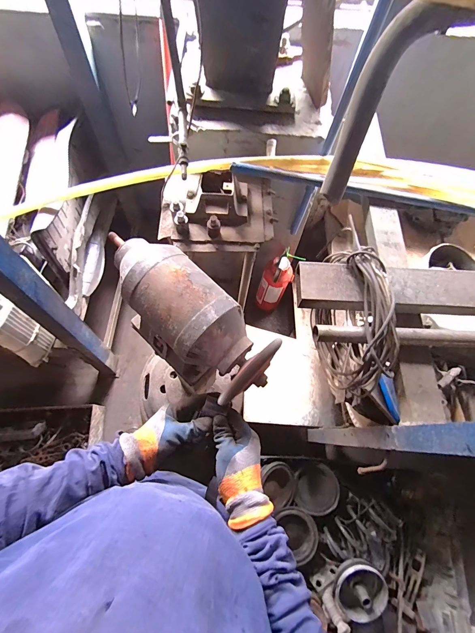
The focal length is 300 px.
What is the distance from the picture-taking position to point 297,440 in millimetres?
1439

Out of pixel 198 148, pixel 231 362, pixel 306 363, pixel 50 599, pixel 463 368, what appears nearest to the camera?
pixel 50 599

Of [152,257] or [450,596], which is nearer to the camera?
[152,257]

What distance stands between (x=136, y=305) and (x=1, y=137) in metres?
1.26

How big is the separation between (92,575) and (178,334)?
268mm

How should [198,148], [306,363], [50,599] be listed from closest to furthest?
[50,599] < [198,148] < [306,363]

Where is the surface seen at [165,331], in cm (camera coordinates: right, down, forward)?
(-10.8, 2.3, 44.9)

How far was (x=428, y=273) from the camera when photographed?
71.0 cm

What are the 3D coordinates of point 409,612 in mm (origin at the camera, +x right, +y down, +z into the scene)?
(637, 1098, 1105)

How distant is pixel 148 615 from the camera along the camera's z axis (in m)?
0.24

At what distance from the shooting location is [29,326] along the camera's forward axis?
101.1 cm

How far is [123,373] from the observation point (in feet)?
4.92

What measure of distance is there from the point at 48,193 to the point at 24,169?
12.2 cm

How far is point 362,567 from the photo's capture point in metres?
1.10

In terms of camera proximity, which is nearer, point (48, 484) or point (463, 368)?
point (48, 484)

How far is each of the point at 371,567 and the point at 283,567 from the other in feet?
3.44

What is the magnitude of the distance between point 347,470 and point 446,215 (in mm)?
1323

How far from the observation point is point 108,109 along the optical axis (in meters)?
1.27

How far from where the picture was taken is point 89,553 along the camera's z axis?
27.4 centimetres

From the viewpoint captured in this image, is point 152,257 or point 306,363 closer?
point 152,257

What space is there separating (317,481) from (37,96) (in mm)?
2008

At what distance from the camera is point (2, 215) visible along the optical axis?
3.596 ft

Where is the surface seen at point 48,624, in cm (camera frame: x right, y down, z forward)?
(-13.2, 21.5, 20.9)
